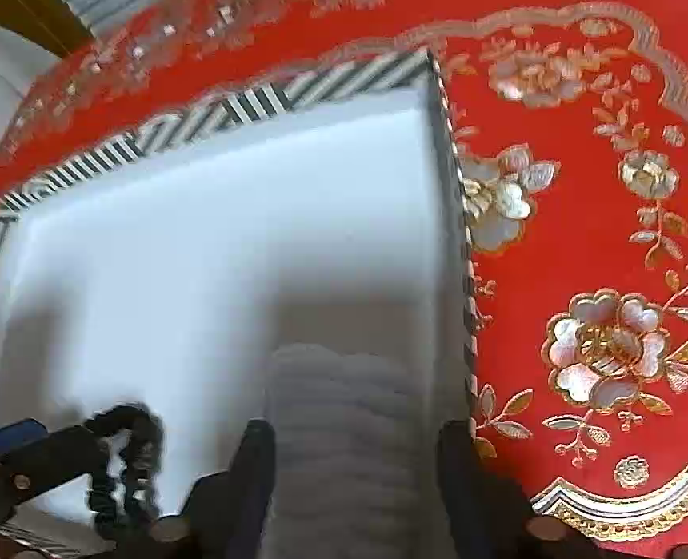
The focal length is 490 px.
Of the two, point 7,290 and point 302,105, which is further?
point 7,290

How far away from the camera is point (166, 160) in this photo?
0.282 metres

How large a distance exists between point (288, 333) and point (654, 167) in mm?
178

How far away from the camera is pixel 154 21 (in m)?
0.452

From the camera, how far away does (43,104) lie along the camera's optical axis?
0.480 meters

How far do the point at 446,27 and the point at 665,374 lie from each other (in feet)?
0.762

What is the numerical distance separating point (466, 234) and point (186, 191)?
17.8cm

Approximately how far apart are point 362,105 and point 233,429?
0.548 ft

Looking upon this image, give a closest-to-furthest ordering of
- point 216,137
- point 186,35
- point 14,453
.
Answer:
point 14,453 < point 216,137 < point 186,35

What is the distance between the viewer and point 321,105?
24.3cm

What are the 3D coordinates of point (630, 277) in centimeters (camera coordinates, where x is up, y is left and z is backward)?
(0.2, -11.0, -16.8)

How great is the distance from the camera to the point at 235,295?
0.227 meters

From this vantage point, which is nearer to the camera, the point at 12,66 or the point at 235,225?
the point at 235,225

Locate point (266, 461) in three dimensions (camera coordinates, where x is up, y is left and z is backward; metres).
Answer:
(-0.041, 0.018, -0.106)

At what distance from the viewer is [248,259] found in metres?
0.234

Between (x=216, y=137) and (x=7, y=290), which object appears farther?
(x=7, y=290)

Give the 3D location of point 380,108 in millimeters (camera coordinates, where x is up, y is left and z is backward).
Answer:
(88, -18, -241)

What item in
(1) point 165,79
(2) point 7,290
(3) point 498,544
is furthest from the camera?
(1) point 165,79

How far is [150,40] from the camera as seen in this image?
16.84 inches

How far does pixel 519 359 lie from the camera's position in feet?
0.560

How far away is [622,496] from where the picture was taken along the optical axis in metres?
0.135

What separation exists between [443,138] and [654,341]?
4.73 inches
